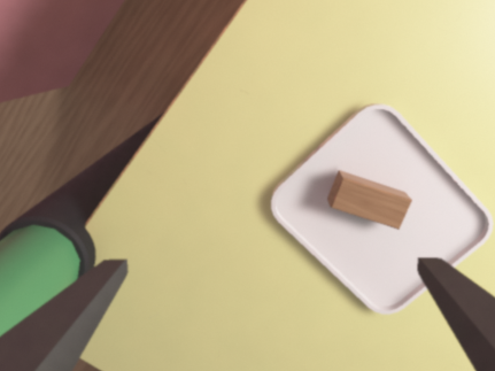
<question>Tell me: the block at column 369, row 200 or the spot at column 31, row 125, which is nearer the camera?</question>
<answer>The block at column 369, row 200.</answer>
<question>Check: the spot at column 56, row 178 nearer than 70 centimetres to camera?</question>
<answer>No.</answer>
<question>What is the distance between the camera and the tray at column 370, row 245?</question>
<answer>42.1 centimetres.</answer>
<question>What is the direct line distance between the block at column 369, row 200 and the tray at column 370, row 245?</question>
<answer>6.2 centimetres.</answer>
